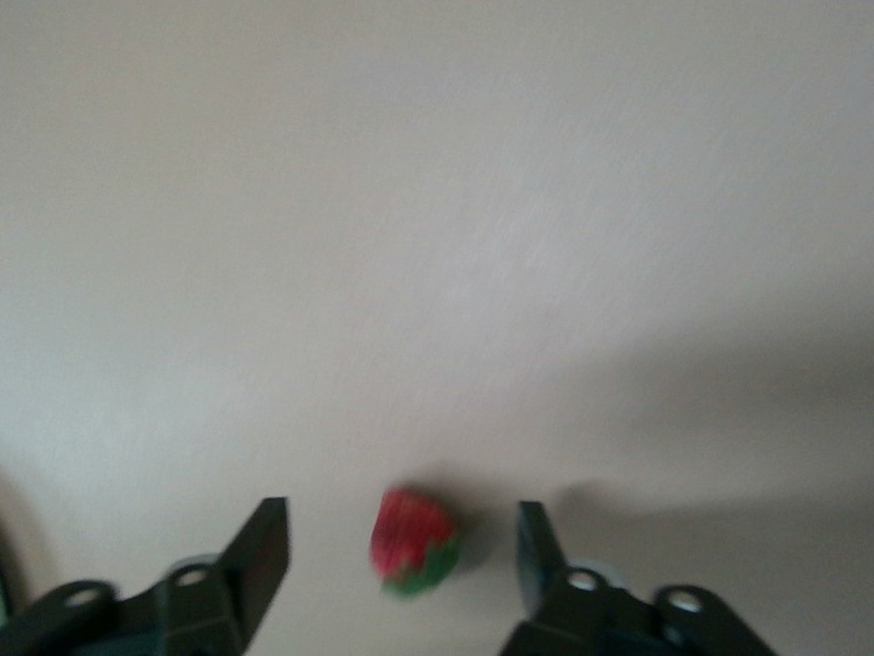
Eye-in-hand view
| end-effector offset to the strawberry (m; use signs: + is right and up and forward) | 0.002, -0.016, 0.019 |
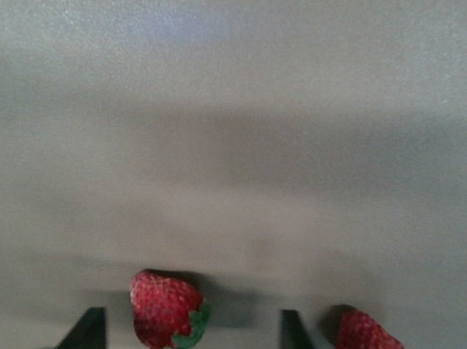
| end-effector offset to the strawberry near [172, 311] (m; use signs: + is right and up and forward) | -0.008, 0.013, -0.016 |
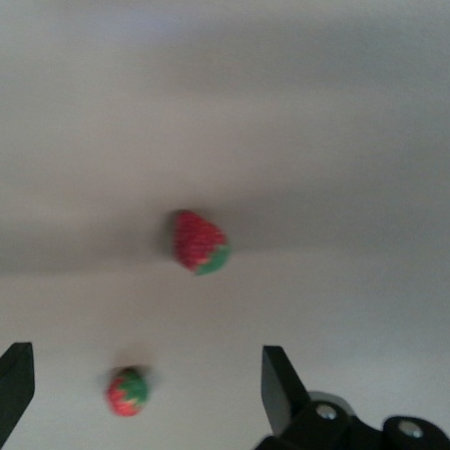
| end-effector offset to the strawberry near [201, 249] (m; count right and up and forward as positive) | 0.026, 0.030, 0.069 |
